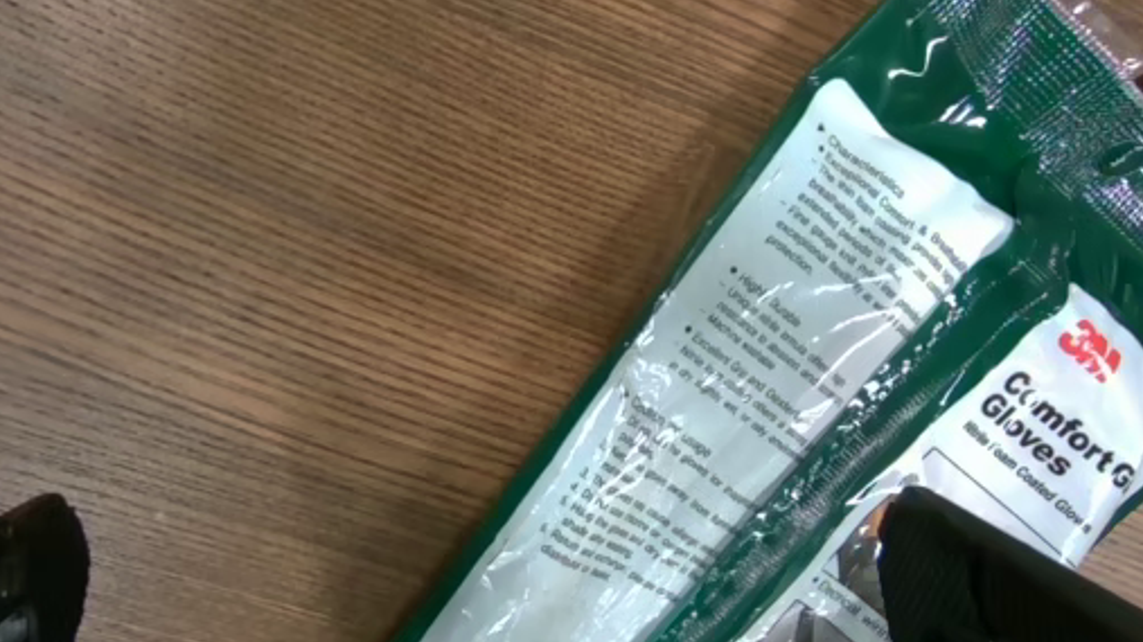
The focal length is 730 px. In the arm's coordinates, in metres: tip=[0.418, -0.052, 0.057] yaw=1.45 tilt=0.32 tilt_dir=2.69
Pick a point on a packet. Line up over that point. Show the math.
Packet: pixel (927, 323)
Where the gripper would land: (462, 382)
Offset right in the image ≈ 0.098 m
Offset up in the image ≈ 0.017 m
Image right, in the arm's axes = (cos(yaw), sin(yaw)) = (cos(1.45), sin(1.45)) = (0.121, 0.993)
Image up, in the arm's axes = (-sin(yaw), cos(yaw)) = (-0.993, 0.121)
Move = offset right · image right + offset up · image up = 0.098 · (0.121, 0.993) + 0.017 · (-0.993, 0.121) = (-0.005, 0.099) m
Goal = tip + move = (0.418, -0.052) + (-0.005, 0.099) = (0.413, 0.047) m
Length of the move = √((-0.005)² + 0.099²) = 0.099 m
Lined up already (within 0.02 m)? 0.099 ≥ 0.02, so no
